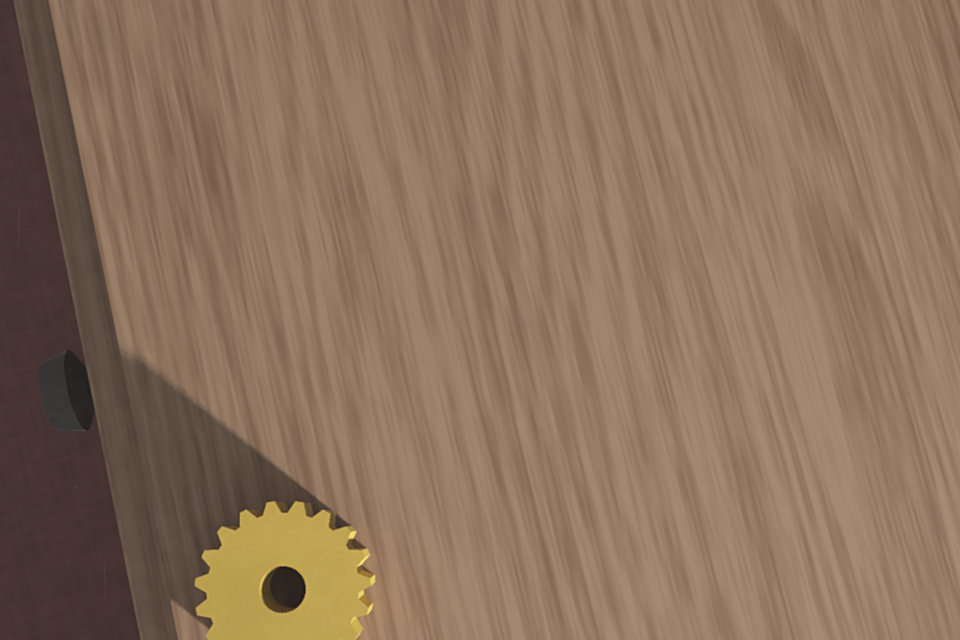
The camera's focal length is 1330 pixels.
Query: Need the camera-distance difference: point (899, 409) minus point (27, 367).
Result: -275mm.
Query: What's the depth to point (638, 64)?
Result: 390mm.
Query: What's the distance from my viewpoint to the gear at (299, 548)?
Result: 346mm.
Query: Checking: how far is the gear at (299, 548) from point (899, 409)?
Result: 172mm.
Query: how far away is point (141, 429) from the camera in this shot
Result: 371mm.
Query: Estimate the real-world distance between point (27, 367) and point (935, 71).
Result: 451mm.
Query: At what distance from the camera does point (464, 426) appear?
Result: 373mm.
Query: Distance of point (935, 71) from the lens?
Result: 392mm.
